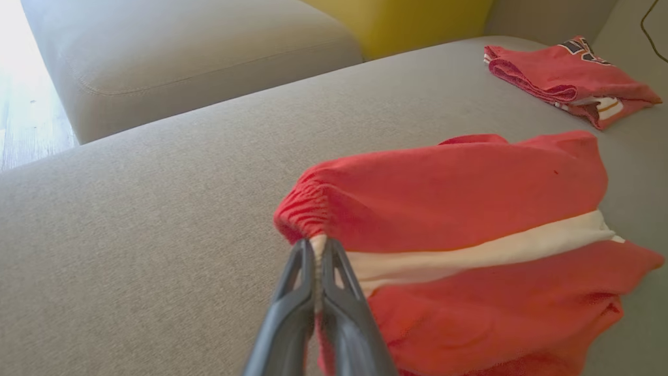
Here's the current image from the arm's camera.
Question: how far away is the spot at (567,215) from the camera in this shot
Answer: That's 198 millimetres.

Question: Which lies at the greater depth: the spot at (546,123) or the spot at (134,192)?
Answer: The spot at (546,123) is more distant.

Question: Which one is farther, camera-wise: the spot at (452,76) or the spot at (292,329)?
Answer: That's the spot at (452,76).

